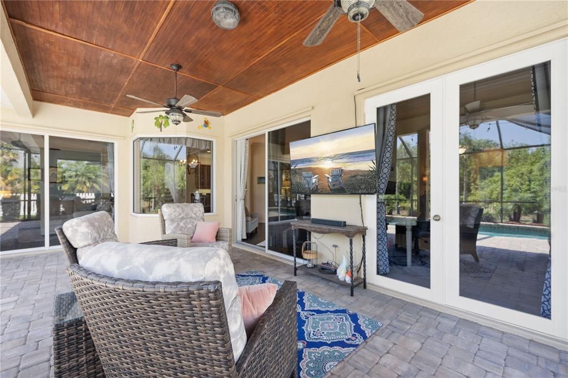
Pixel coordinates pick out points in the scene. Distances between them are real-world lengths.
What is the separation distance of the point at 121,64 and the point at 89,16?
101cm

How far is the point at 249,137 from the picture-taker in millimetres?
5516

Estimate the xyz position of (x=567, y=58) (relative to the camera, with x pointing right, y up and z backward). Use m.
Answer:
(2.24, 1.04, -1.97)

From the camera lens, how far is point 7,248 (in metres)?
4.77

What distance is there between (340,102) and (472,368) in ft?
10.1

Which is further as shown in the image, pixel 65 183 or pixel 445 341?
pixel 65 183

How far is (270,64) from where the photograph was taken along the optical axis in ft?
11.5

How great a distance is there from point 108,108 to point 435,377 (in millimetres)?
6916

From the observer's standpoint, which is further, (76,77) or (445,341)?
(76,77)

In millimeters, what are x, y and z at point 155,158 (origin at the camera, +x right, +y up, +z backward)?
(-2919, 697, -5613)

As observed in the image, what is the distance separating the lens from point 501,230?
90.7 inches

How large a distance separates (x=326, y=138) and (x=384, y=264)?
1.84 meters

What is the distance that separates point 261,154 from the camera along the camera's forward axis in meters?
5.81

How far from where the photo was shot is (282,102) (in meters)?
4.43

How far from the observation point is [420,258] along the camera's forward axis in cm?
283

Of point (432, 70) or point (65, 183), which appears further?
point (65, 183)

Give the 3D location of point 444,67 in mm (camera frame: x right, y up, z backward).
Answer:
(1651, 1256, -2559)

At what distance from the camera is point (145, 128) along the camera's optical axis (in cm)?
548

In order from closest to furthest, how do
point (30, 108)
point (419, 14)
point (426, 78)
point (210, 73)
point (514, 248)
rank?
point (419, 14) < point (514, 248) < point (426, 78) < point (210, 73) < point (30, 108)

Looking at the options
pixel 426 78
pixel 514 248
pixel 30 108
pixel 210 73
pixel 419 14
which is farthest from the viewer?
pixel 30 108

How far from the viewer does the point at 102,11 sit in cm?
247

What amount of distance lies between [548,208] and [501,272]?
2.27ft

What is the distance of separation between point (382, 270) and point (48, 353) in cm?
330
